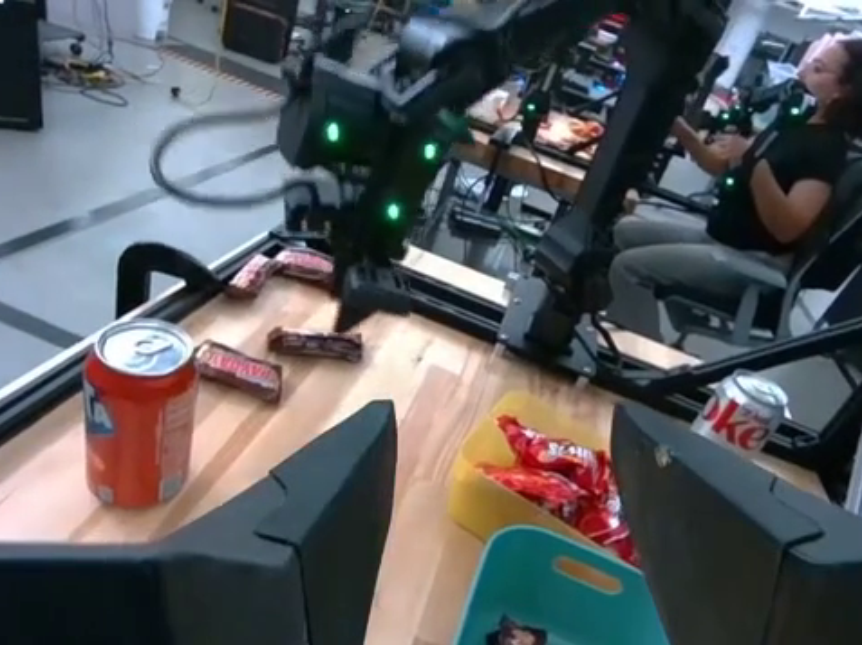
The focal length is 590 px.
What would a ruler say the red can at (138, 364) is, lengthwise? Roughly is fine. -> 0.13 m
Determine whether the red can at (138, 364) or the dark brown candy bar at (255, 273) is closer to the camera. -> the red can
